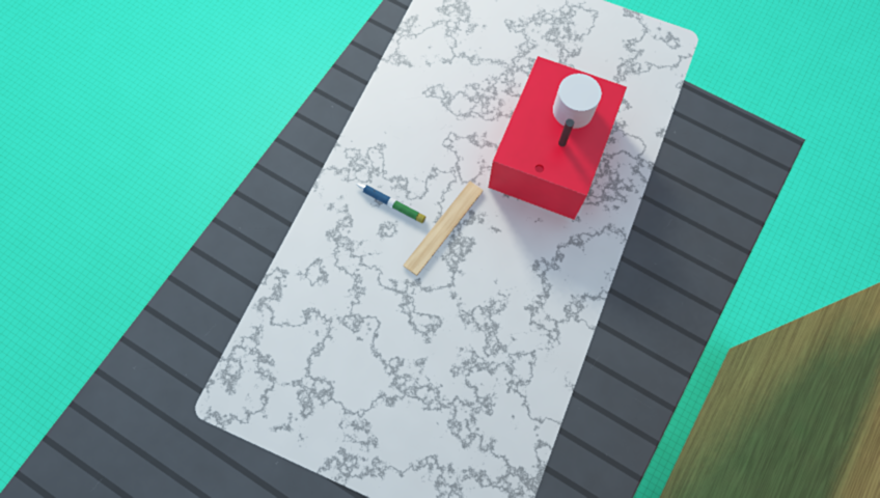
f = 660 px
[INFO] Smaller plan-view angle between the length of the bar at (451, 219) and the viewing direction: 36°
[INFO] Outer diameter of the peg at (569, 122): 0.8 cm
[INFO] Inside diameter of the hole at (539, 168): 0.9 cm
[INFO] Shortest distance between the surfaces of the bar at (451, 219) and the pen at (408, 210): 1.1 cm
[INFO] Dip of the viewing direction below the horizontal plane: 71°
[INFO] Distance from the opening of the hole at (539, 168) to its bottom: 0.4 cm
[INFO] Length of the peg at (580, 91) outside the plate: 3.5 cm
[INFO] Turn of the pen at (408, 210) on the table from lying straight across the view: 30°
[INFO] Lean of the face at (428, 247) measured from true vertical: 89°
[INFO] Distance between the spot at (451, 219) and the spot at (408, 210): 4.7 cm
